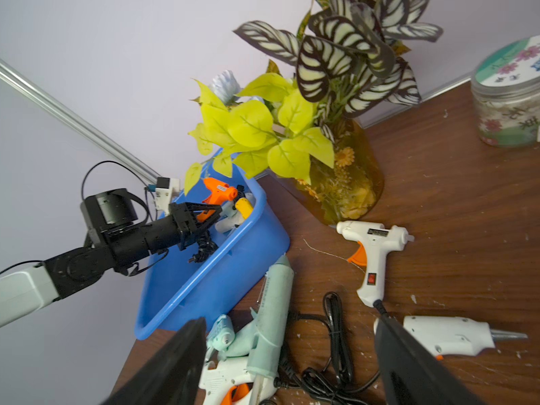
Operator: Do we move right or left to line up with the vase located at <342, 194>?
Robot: Confirmed: right.
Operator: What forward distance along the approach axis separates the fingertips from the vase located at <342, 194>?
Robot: Still 10.1 in.
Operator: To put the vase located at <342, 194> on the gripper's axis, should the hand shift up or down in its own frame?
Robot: It's down.
